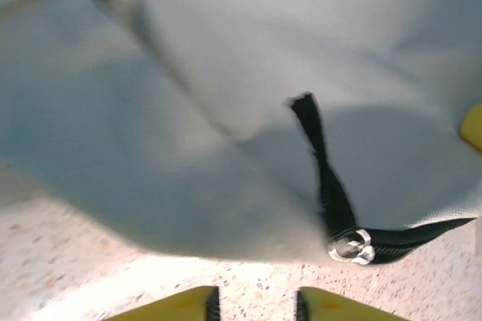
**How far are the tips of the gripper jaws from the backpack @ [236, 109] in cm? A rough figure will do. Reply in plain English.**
About 9 centimetres.

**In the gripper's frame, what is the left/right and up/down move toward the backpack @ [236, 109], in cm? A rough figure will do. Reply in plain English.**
It's 1 centimetre to the left and 4 centimetres up.

